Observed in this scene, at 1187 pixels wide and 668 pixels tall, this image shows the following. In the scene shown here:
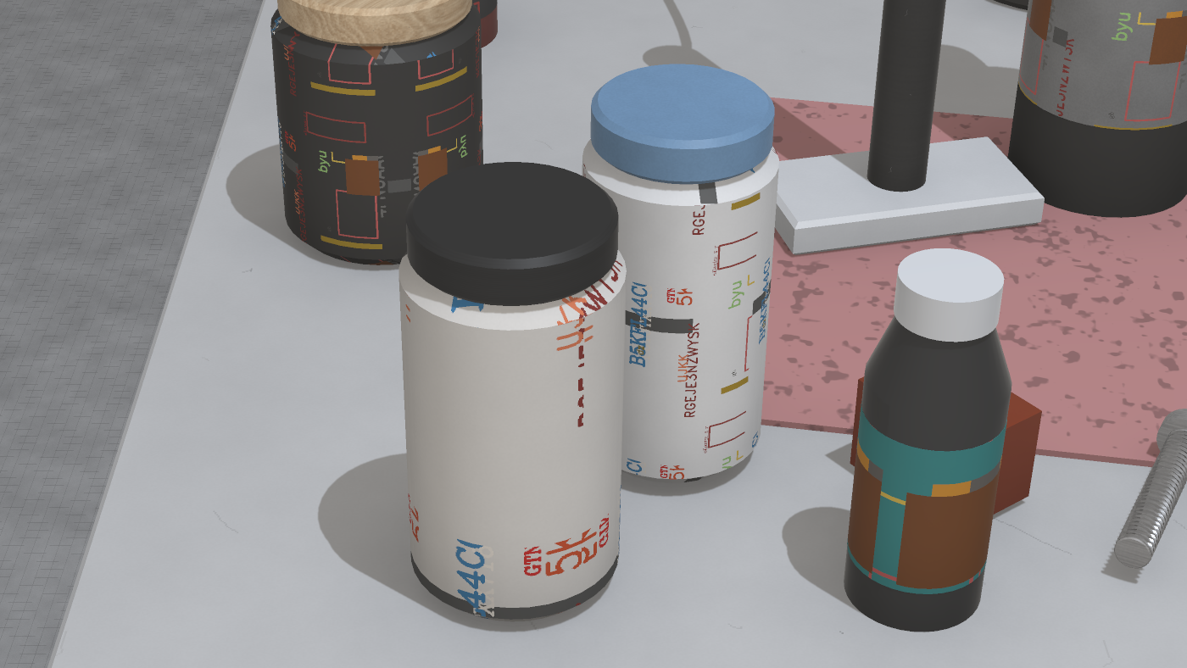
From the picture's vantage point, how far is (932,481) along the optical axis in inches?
23.82

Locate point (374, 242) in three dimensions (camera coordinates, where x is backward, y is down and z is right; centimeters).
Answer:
(-80.2, -3.5, -8.4)

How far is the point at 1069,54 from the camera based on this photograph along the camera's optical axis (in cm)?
82.2

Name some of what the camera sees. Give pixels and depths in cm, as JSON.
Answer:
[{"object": "jar", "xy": [513, 388], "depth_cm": 58.4}]

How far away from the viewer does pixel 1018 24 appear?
101.6cm

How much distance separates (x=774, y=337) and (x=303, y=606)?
0.218 metres

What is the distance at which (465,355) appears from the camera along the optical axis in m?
0.580

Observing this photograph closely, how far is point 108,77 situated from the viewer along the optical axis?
262.9 cm

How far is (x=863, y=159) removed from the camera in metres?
0.857

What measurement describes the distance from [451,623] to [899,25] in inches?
12.11

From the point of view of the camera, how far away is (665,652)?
0.626m

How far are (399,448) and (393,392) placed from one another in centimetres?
3.4

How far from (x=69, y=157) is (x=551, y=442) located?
1.962m

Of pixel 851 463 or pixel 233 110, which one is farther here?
pixel 233 110

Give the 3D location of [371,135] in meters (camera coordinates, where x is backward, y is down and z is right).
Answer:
(-0.778, -0.074, -0.083)

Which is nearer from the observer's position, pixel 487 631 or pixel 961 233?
pixel 487 631

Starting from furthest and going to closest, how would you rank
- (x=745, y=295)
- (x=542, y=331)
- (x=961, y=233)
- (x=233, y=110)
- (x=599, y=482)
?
(x=233, y=110)
(x=961, y=233)
(x=745, y=295)
(x=599, y=482)
(x=542, y=331)

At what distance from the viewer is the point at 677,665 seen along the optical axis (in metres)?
0.622
